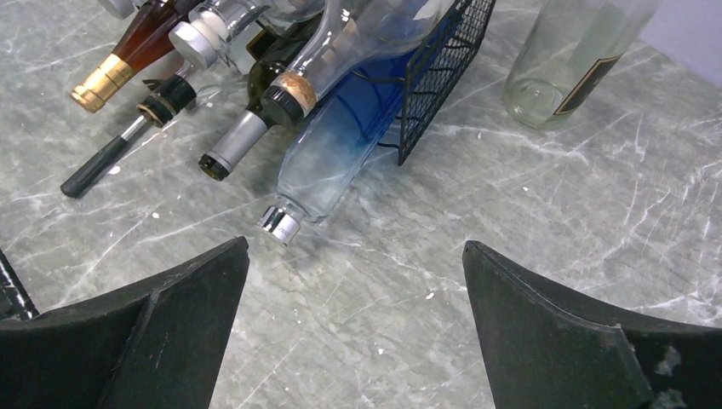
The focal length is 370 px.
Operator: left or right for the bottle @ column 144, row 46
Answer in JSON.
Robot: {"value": "left"}
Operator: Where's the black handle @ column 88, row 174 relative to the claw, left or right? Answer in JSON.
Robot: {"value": "left"}
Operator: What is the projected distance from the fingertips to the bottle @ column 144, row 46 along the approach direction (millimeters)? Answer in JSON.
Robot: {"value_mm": 309}
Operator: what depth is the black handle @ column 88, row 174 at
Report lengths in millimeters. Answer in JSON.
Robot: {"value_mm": 392}
